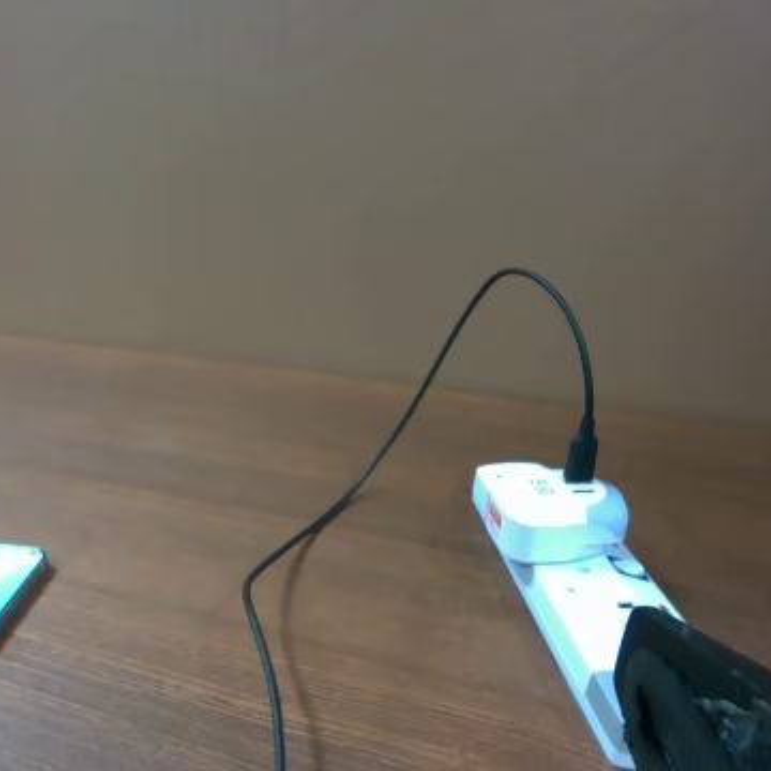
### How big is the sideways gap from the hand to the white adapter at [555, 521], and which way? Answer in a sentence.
Seen from the wrist camera, the white adapter at [555, 521] is offset from the fingertips by 137 mm to the right.

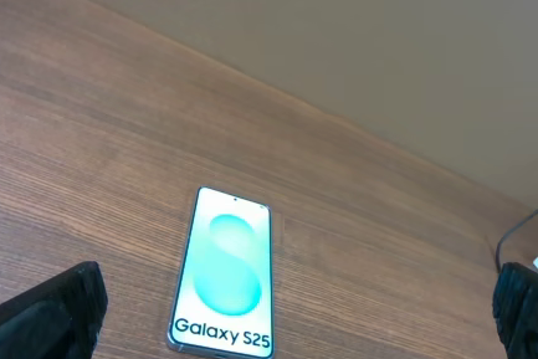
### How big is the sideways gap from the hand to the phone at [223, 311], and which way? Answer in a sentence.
Seen from the wrist camera, the phone at [223, 311] is offset from the fingertips by 55 mm to the left.

